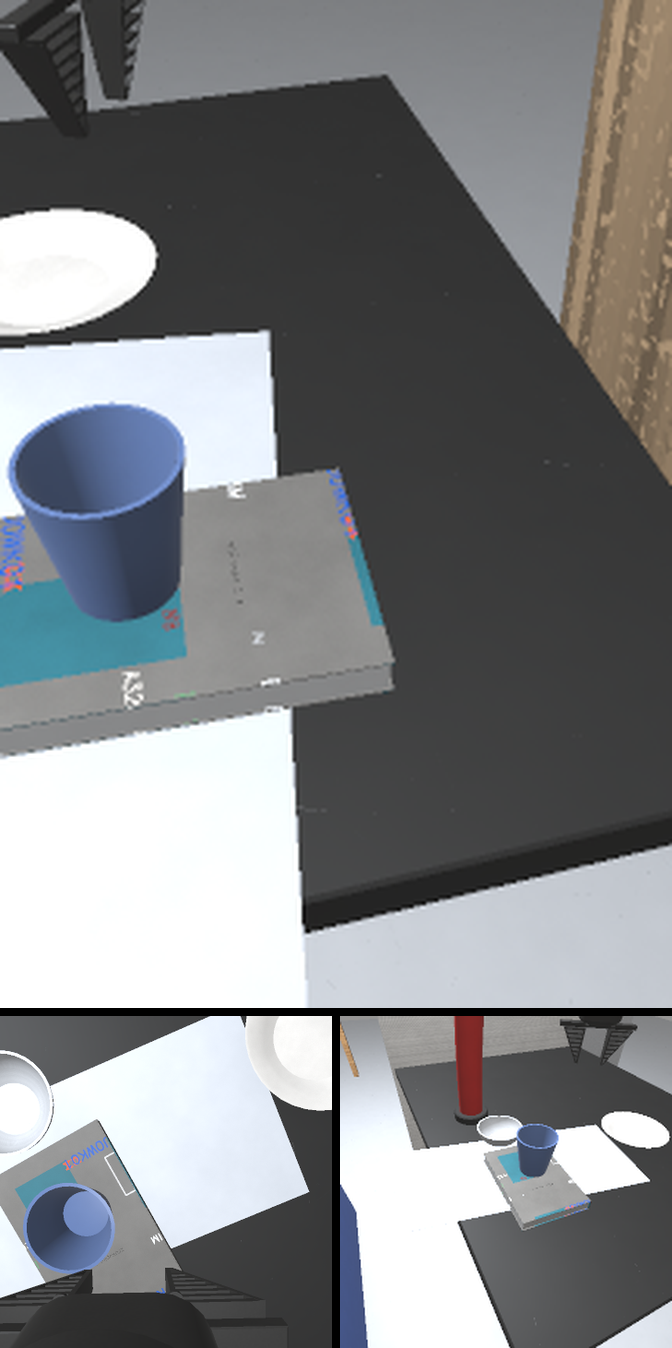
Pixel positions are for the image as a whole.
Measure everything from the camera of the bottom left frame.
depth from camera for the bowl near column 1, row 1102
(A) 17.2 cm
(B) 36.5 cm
B
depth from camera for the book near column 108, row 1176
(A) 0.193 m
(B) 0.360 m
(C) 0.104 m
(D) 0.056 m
B
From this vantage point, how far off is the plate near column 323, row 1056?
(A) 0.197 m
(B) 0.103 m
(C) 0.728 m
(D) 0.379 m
D
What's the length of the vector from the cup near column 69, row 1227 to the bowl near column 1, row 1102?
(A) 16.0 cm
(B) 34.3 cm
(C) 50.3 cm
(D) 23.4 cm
A
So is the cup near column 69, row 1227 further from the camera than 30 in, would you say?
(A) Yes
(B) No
B
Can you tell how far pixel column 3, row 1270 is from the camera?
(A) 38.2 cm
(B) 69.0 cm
A
